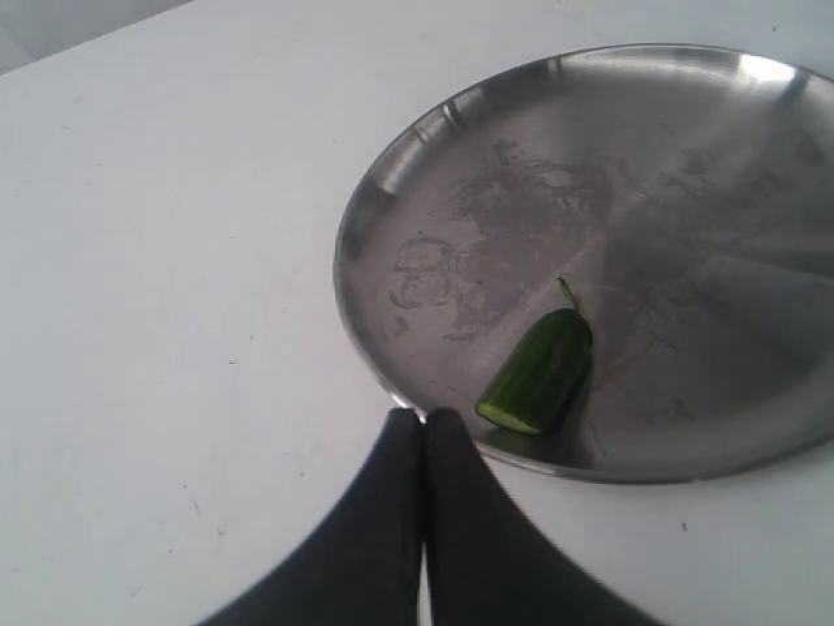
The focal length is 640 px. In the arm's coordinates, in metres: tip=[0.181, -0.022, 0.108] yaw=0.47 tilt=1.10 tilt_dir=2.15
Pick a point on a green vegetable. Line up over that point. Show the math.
Green vegetable: at (525, 397)
Where the gripper would land: (491, 613)
Error right in the picture ≈ 0.019 m
Error up in the picture ≈ 0.052 m
Picture right, in the arm's axes = (cos(yaw), sin(yaw)) = (cos(0.47), sin(0.47)) = (0.892, 0.453)
Picture up, in the arm's axes = (-sin(yaw), cos(yaw)) = (-0.453, 0.892)
Move = error right * picture right + error up * picture up = 0.019 * (0.892, 0.453) + 0.052 * (-0.453, 0.892) = (-0.007, 0.055) m
Target = tip + move = (0.181, -0.022) + (-0.007, 0.055) = (0.174, 0.033) m
Distance to move = sqrt((-0.007)^2 + 0.055^2) = 0.055 m
Lined up to begin with (within 0.02 m)? 0.055 >= 0.02, so no
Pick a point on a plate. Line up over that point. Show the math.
Plate: at (658, 175)
Where the gripper would land: (491, 613)
Error right in the picture ≈ 0.094 m
Error up in the picture ≈ 0.182 m
Picture right, in the arm's axes = (cos(yaw), sin(yaw)) = (cos(0.47), sin(0.47)) = (0.892, 0.453)
Picture up, in the arm's axes = (-sin(yaw), cos(yaw)) = (-0.453, 0.892)
Move = error right * picture right + error up * picture up = 0.094 * (0.892, 0.453) + 0.182 * (-0.453, 0.892) = (0.001, 0.205) m
Target = tip + move = (0.181, -0.022) + (0.001, 0.205) = (0.182, 0.183) m
Distance to move = sqrt(0.001^2 + 0.205^2) = 0.205 m
Lined up to begin with (within 0.02 m)? 0.205 >= 0.02, so no
